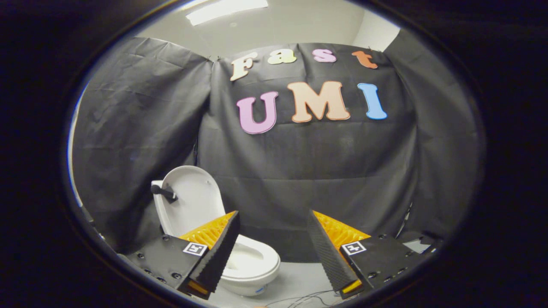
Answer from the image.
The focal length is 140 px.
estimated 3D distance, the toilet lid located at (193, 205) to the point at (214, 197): 0.138m.
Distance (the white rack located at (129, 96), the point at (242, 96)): Not in the image.
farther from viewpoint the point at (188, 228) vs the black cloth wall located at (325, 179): The black cloth wall located at (325, 179).
